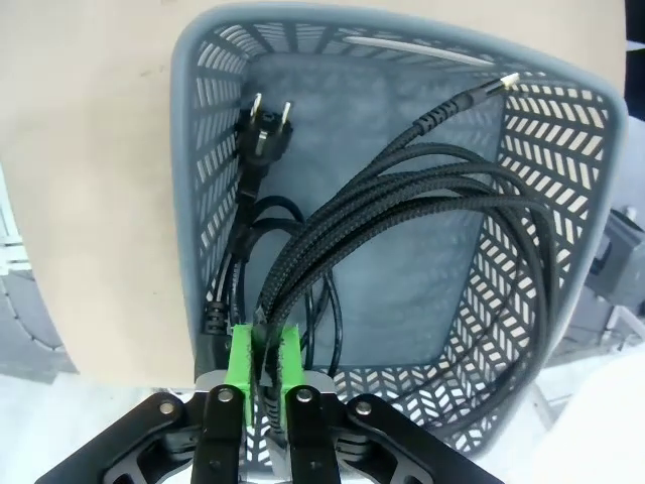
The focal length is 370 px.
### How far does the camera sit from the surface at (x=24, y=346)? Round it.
Roughly 145 centimetres from the viewpoint.

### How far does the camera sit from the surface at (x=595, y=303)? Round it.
Roughly 152 centimetres from the viewpoint.

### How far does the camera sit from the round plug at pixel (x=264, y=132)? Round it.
Roughly 22 centimetres from the viewpoint.

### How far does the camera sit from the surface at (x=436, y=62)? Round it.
Roughly 20 centimetres from the viewpoint.

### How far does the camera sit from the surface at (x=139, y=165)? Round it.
Roughly 26 centimetres from the viewpoint.

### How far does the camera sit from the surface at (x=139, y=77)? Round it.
Roughly 23 centimetres from the viewpoint.

